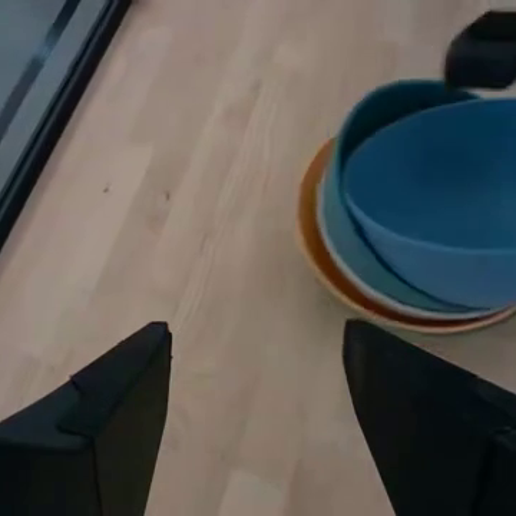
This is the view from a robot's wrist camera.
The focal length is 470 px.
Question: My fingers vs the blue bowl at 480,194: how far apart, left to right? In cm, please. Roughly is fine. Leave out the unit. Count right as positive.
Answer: 15

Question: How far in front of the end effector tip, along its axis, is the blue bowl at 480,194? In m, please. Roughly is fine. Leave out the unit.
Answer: 0.19

